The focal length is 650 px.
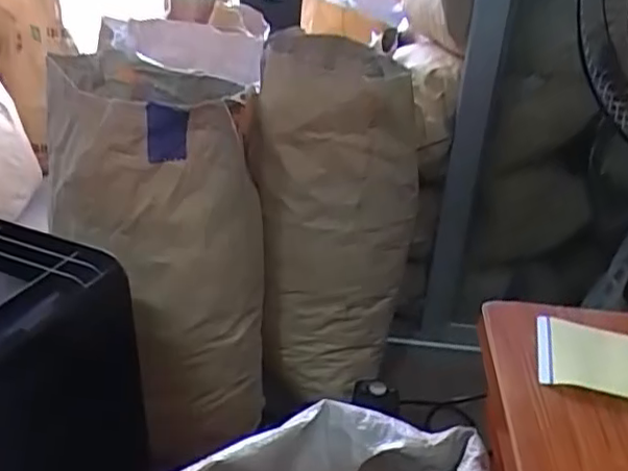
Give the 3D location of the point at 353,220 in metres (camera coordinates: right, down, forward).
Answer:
(0.064, -0.025, 1.065)

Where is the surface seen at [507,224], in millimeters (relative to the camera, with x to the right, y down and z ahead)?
(393, -22, 1321)

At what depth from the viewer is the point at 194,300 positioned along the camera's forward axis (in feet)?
3.10

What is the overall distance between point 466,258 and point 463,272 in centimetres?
3.3

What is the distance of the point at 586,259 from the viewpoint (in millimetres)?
1390

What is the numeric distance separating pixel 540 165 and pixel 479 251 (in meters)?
0.22

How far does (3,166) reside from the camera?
1.80 meters

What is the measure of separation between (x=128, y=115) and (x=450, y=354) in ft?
2.96

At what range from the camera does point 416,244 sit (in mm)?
1333

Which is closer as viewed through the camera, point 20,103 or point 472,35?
point 472,35

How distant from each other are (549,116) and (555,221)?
226 millimetres

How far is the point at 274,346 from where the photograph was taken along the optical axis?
3.869 feet

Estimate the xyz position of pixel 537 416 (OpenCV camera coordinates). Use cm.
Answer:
(17.0, 13.8, 49.4)

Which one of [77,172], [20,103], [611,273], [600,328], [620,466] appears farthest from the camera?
[20,103]

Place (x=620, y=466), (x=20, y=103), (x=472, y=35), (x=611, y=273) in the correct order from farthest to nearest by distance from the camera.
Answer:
(x=20, y=103)
(x=611, y=273)
(x=472, y=35)
(x=620, y=466)

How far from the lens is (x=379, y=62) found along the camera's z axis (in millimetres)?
1286

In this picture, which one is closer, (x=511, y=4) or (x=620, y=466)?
(x=620, y=466)

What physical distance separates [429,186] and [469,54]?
273mm

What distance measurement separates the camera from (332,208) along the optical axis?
3.574 ft

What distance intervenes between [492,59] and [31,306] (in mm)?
816

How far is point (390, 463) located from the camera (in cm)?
55.9

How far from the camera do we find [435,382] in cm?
127.5

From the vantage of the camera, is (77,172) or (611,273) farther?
(611,273)
